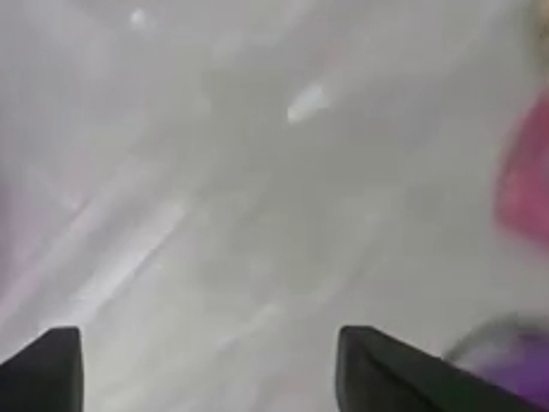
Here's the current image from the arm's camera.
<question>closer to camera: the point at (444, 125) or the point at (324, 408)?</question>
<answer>The point at (324, 408).</answer>
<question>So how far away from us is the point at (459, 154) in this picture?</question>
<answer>310 mm.</answer>
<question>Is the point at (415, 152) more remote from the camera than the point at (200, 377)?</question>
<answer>Yep.</answer>
